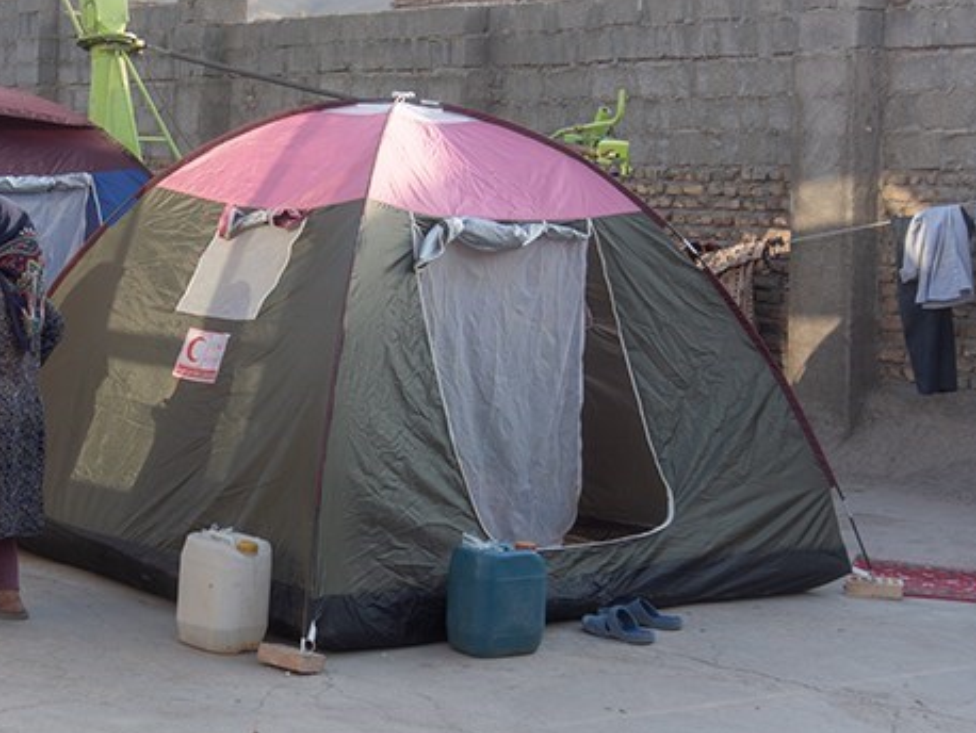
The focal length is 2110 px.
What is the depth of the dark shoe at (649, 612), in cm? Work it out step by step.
Opposite edges: (624, 604), (680, 630)
Physical size across the view ≈ 21.3 cm
Size in pixels = √((680 - 624)² + (630 - 604)²) = 62 px
Distance = focal length × physical size / size in pixels = 2110 × 21.3 / 62 = 724.9 cm
